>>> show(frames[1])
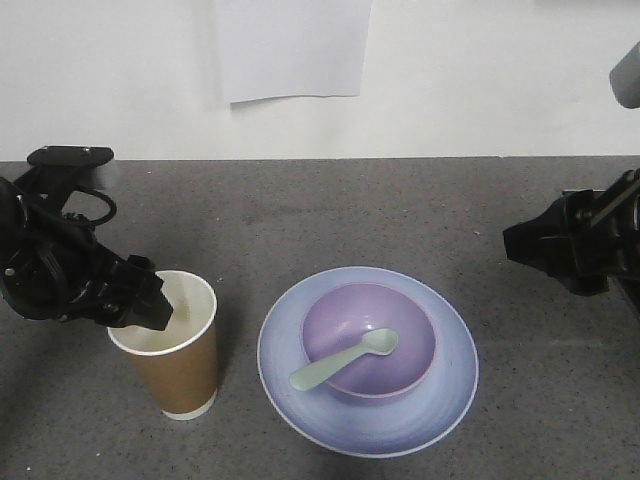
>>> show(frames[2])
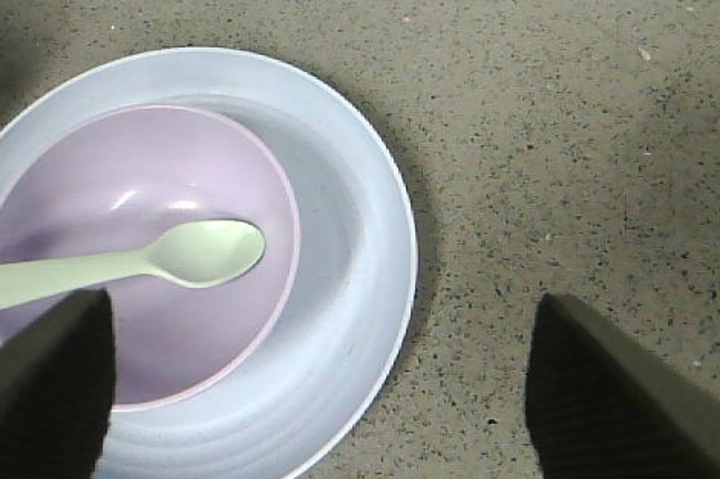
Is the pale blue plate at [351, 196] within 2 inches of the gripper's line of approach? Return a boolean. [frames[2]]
false
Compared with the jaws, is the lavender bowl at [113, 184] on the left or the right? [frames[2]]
left
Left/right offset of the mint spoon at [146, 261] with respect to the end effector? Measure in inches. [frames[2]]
left: 3.0 inches
